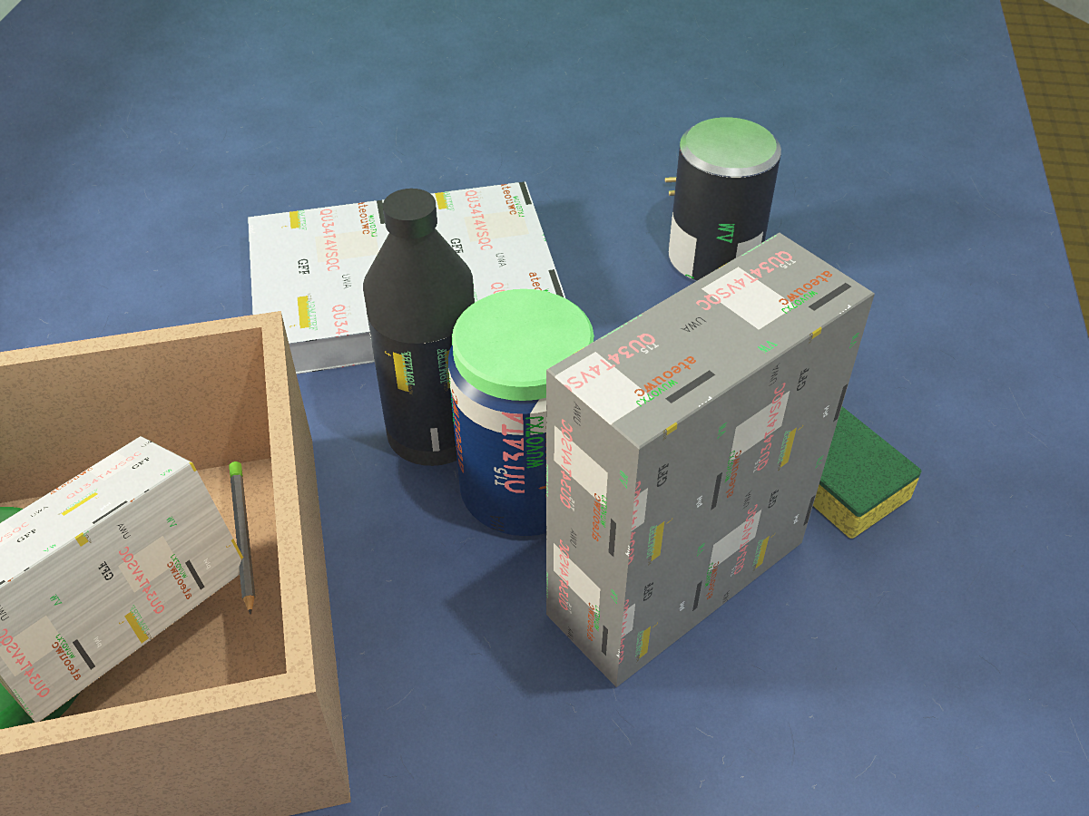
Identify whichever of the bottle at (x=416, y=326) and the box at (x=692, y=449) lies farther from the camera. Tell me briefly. The bottle, I'd say.
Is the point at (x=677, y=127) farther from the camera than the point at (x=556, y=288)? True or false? true
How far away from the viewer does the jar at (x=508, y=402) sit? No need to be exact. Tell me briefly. I'd estimate 0.60 m.
